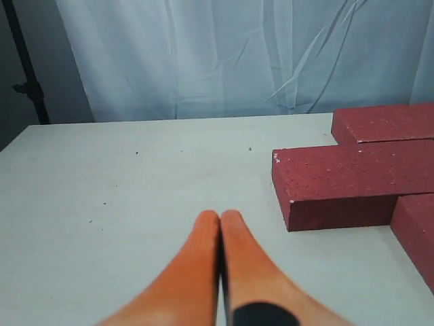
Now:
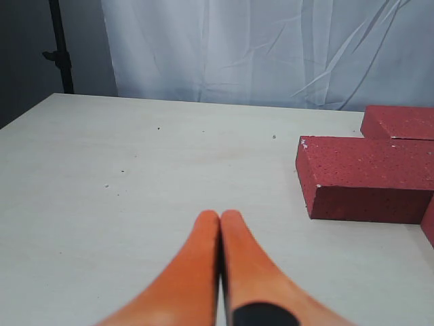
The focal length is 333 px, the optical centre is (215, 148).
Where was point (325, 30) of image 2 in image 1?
[288, 38]
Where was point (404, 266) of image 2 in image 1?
[376, 270]
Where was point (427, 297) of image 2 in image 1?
[399, 298]
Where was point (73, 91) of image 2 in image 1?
[49, 121]
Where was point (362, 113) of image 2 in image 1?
[331, 115]
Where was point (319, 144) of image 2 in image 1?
[291, 157]
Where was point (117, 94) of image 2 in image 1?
[94, 119]
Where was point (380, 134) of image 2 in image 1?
[348, 138]
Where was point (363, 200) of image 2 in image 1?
[335, 209]
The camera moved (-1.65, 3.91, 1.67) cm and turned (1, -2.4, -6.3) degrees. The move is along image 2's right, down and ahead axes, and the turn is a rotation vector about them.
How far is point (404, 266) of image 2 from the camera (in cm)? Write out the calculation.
Match in image 1: (376, 270)
Lens distortion: small
With the camera's turn undone = (376, 270) rotated by (-1, 2.4, 6.3) degrees = (380, 297)
Shift in y = 297 - 266 = 31 px
Pixels from centre = 297 - 148 = 149 px
Depth = (focal length · move down - pixels from centre · move ahead) / shift = (333 · 3.91 - 149 · 1.67) / 31 = (1302.03 - 248.83) / 31 = 1053.2 / 31 = 34.0 cm
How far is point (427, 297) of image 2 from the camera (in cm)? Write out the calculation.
Match in image 1: (399, 298)
Lens distortion: small
With the camera's turn undone = (399, 298) rotated by (-1, 2.4, 6.3) degrees = (401, 329)
Shift in y = 329 - 297 = 32 px
Pixels from centre = 329 - 148 = 181 px
Depth = (focal length · move down - pixels from centre · move ahead) / shift = (333 · 3.91 - 181 · 1.67) / 32 = (1302.03 - 302.27) / 32 = 999.76 / 32 = 31.2 cm
